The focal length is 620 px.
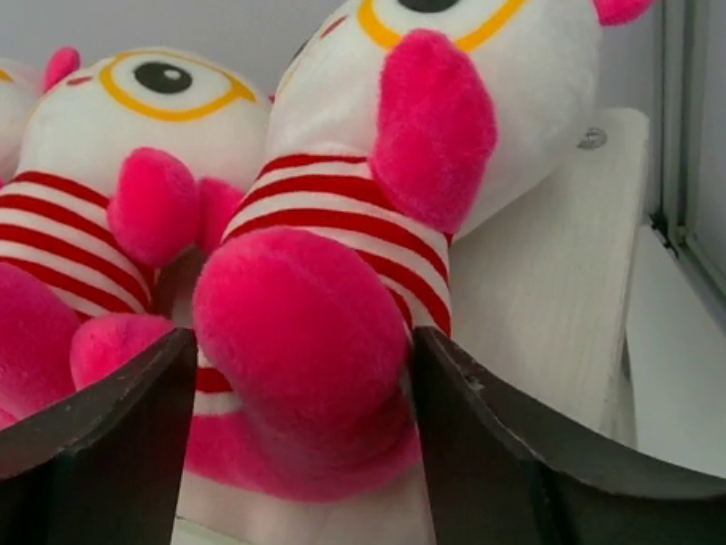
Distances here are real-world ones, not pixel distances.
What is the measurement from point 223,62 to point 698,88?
0.405 metres

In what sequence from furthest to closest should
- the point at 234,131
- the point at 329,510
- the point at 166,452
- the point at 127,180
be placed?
the point at 234,131 → the point at 127,180 → the point at 329,510 → the point at 166,452

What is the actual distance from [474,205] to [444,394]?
0.069 metres

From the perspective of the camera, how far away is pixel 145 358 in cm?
11.7

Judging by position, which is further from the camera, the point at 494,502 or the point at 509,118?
the point at 509,118

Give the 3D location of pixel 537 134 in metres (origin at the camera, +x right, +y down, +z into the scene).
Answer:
(0.044, -0.035, 0.161)

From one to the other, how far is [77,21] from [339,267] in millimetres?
477

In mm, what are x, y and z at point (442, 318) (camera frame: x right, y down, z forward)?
(19, 11, 152)

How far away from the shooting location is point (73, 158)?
8.16 inches

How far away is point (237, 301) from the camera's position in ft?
0.387

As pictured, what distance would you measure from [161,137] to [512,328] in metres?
0.133

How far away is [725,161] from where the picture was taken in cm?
54.2

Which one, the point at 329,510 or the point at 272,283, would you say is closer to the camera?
the point at 272,283

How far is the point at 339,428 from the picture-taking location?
127 millimetres

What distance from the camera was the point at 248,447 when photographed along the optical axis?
143 millimetres

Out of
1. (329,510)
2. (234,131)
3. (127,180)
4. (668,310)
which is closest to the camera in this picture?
(329,510)

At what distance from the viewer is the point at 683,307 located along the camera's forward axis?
0.588m

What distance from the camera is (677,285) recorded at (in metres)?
0.606

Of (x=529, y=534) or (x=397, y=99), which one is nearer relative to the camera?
(x=529, y=534)

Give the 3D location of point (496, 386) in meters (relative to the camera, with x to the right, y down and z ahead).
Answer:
(0.022, 0.019, 0.105)

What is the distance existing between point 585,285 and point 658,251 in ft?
1.652

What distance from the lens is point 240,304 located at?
0.118 meters

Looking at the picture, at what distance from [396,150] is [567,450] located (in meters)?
0.091
